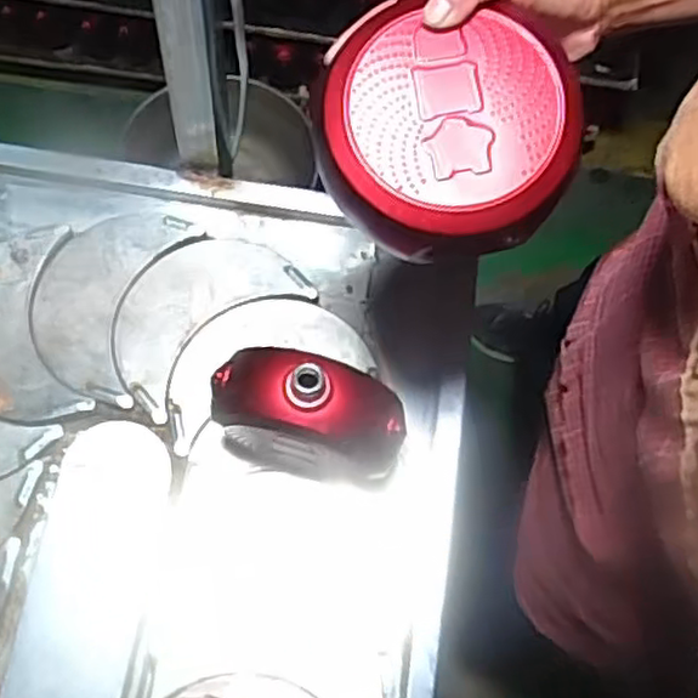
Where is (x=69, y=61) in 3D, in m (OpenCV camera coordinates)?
(-0.527, -0.542, 1.466)

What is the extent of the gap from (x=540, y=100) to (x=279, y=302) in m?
0.34

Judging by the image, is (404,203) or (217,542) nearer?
(404,203)

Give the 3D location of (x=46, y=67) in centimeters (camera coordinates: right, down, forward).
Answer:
(-58.2, -54.1, 149.4)

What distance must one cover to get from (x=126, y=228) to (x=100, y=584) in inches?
12.02

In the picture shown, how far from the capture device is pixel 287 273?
2.298 feet

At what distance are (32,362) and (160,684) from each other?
0.905ft

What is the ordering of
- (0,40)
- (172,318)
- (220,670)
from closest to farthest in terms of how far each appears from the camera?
(220,670) → (172,318) → (0,40)

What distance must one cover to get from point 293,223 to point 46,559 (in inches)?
13.98

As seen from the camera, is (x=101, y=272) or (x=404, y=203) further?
(x=101, y=272)

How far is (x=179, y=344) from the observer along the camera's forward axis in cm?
68.2

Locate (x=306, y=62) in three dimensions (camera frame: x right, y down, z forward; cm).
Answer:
(-7.5, -49.4, 136.6)

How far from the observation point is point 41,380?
0.65 m

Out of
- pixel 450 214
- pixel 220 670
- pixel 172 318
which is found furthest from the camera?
pixel 172 318

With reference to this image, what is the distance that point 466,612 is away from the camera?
4.306ft

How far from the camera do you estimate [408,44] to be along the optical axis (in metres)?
0.41

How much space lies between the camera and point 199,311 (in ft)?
2.27

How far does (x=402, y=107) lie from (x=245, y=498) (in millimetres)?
373

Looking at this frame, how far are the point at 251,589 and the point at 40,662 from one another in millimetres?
165

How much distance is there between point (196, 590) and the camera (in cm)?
63.0

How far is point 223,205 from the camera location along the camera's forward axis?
2.396 ft

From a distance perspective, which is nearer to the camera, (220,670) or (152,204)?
(220,670)

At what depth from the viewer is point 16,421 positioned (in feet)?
2.10
